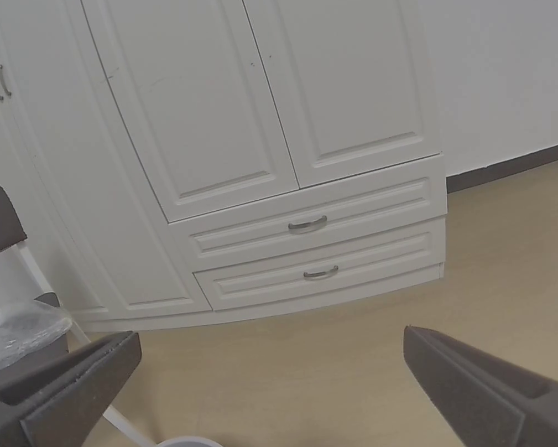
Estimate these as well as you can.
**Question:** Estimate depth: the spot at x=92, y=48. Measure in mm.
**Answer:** 574 mm

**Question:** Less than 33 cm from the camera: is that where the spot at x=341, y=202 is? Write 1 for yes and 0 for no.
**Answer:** 0

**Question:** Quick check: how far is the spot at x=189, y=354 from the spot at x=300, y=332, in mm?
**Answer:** 391 mm

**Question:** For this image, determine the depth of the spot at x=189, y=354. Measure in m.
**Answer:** 0.938 m

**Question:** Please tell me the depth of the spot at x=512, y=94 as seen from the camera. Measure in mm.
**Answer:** 1061 mm

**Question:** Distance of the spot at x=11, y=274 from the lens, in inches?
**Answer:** 40.5 in

